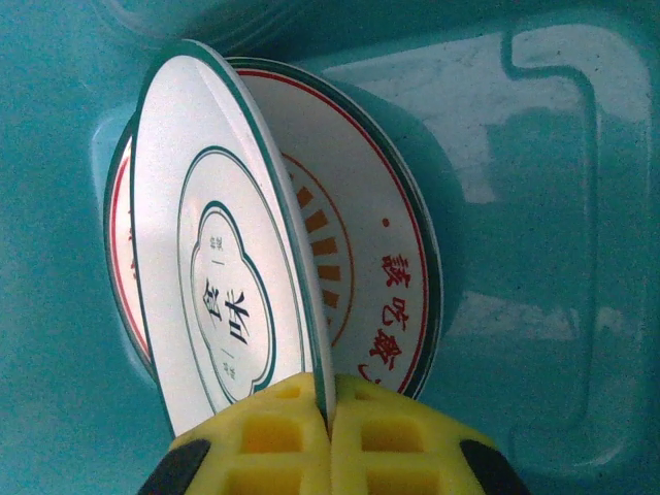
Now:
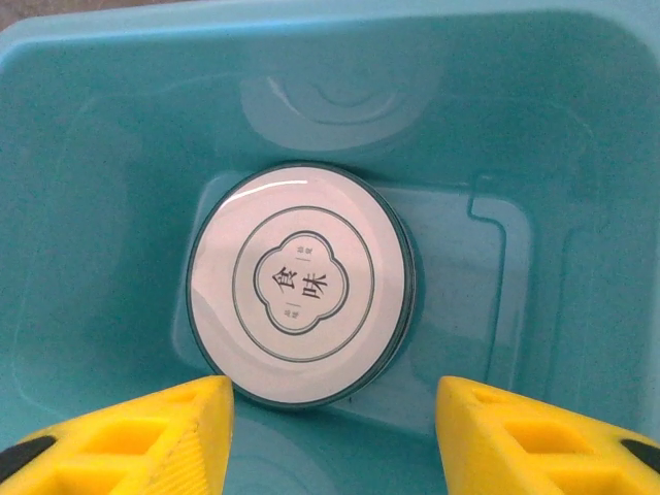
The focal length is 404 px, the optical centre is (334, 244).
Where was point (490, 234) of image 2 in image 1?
[558, 98]
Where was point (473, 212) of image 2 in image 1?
[517, 64]
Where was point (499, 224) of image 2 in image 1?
[575, 72]
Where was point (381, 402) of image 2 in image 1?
hidden
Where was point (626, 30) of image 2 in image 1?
out of view
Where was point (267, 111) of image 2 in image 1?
out of view
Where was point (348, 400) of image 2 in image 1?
hidden
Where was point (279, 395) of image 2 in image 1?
hidden
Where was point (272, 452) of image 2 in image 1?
out of view
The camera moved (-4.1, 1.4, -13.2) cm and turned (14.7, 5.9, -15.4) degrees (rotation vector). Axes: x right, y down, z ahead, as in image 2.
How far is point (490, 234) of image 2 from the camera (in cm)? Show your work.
In image 1: (558, 98)
Lens distortion: small
Corrected for the turn = (558, 98) rotated by (-14.7, -5.9, 15.4) degrees = (514, 263)
Shift in y = 263 - 234 = 29 px
Pixels from centre = 263 - 244 = 19 px
Depth = (focal length * move down - pixels from centre * move ahead) / shift = (404 * 1.4 - 19 * (-13.2)) / 29 = (565.6 - (-250.8)) / 29 = 816.4 / 29 = 28.2 cm
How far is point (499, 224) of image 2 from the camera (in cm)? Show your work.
In image 1: (575, 72)
Lens distortion: small
Corrected for the turn = (575, 72) rotated by (-14.7, -5.9, 15.4) degrees = (531, 245)
Shift in x = 531 - 499 = 32 px
Pixels from centre = 531 - 334 = 197 px
Depth = (focal length * move right - pixels from centre * move ahead) / shift = (404 * (-4.1) - 197 * (-13.2)) / 32 = (-1656.4 - (-2600.4)) / 32 = 944 / 32 = 29.5 cm
